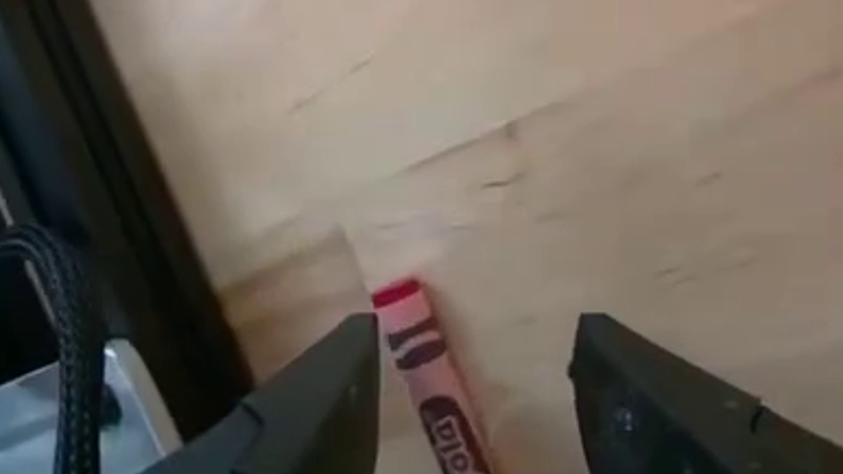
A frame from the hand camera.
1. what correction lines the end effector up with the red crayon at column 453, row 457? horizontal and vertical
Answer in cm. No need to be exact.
left by 0 centimeters; down by 2 centimeters
